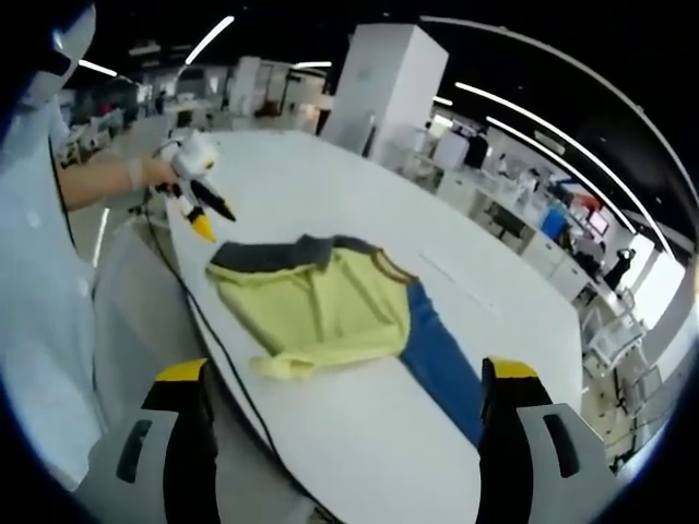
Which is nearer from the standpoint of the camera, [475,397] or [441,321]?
[475,397]

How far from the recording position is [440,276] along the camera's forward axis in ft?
1.921

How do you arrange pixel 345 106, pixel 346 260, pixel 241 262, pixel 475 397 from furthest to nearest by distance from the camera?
1. pixel 345 106
2. pixel 346 260
3. pixel 241 262
4. pixel 475 397

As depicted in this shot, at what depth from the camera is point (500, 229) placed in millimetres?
2759

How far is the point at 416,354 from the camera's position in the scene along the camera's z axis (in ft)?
1.231

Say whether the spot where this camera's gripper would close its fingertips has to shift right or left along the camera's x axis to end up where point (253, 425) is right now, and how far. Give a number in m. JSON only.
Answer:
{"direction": "left", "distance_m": 0.130}

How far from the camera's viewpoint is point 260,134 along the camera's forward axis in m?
1.387

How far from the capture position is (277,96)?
479.5 centimetres

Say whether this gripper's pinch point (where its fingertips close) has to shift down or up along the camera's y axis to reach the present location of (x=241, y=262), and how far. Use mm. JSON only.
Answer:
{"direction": "up", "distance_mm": 54}

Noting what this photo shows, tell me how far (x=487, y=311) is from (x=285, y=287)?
1.658ft

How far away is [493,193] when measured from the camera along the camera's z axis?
1980 mm

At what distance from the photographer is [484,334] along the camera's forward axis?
1.490ft

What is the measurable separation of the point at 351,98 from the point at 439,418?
11.361 feet

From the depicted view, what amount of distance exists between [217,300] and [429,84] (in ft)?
12.026

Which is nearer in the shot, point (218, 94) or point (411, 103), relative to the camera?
point (411, 103)

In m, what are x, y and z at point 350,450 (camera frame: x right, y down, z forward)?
(0.005, 0.248, 0.230)

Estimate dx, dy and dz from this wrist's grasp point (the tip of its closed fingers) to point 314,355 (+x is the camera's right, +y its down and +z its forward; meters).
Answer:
(-0.056, 0.076, 0.177)

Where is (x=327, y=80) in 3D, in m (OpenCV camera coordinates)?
(-0.300, -2.860, 2.816)

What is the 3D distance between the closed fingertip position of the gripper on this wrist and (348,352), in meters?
0.218

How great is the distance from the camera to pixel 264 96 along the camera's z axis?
460.2cm

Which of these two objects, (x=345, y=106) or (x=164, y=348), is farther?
(x=345, y=106)

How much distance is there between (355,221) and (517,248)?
2.950 m

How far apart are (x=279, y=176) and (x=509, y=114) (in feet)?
22.857

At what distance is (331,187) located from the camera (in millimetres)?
862

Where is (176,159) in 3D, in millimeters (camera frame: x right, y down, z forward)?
(-303, -182, 301)

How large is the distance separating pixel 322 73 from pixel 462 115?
421.1 centimetres

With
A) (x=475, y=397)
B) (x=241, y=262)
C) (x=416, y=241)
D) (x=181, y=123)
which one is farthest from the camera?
(x=181, y=123)
